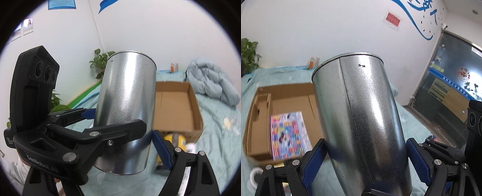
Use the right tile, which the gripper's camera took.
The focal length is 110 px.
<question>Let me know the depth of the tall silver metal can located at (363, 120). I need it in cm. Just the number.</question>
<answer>8.6</answer>
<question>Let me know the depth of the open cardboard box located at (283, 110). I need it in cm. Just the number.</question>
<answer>38.1</answer>
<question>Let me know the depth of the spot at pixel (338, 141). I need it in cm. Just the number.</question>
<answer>8.7</answer>
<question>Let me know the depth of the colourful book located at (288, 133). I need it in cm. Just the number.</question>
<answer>28.0</answer>
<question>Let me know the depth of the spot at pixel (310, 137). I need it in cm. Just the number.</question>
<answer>33.3</answer>
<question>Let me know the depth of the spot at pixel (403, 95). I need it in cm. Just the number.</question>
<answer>223.1</answer>
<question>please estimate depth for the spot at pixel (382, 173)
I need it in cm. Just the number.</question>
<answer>7.6</answer>
